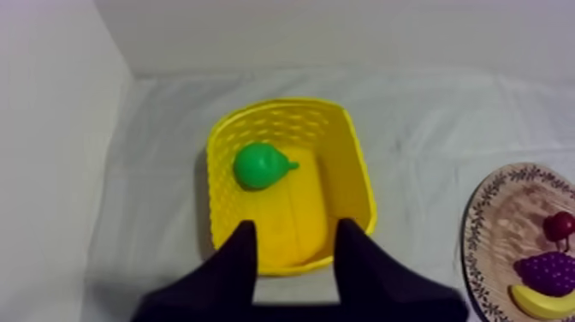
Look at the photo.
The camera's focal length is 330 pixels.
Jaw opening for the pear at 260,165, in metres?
0.077 m
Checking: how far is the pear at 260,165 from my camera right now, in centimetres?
48.2 cm
